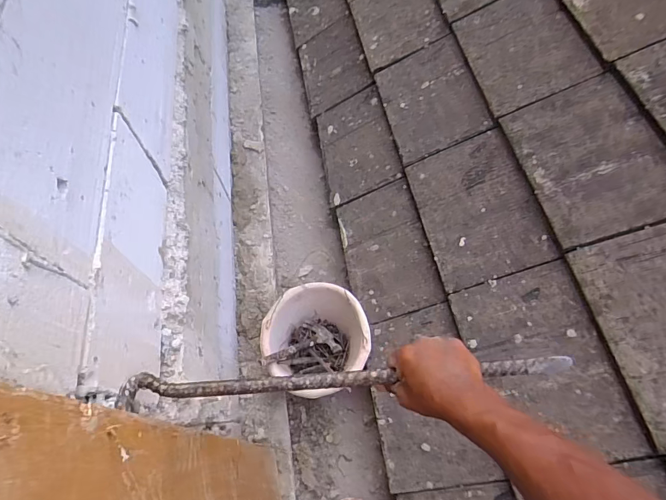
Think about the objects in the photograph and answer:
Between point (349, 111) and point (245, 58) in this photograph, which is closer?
point (349, 111)

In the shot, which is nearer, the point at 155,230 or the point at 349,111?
the point at 155,230

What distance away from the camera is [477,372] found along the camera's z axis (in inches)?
17.02

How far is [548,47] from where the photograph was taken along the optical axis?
1.07 meters

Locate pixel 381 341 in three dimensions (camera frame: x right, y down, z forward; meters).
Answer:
(0.125, 0.239, 1.054)

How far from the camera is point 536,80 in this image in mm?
1044

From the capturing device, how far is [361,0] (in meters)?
1.49

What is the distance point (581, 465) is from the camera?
12.89 inches

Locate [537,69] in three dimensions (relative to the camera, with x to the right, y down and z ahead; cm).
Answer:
(52.9, -46.8, 106.1)

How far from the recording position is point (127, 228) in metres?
0.58

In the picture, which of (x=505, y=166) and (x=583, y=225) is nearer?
(x=583, y=225)

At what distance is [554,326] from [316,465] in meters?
0.70

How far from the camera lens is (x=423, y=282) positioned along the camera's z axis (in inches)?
41.14

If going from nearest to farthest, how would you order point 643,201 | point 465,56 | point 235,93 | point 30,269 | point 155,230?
point 30,269 → point 155,230 → point 643,201 → point 465,56 → point 235,93

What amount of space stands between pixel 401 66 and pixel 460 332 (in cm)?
87.2

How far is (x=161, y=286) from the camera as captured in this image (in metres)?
0.68

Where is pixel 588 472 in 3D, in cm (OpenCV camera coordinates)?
(20.3, 17.7, 32.1)

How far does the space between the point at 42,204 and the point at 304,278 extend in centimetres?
96.2

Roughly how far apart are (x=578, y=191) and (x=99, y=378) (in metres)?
0.95

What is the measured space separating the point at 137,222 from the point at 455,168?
78.9 cm

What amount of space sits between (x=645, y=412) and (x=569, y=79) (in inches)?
30.19

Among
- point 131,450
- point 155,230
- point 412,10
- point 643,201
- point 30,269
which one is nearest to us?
point 30,269

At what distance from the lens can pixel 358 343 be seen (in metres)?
1.09
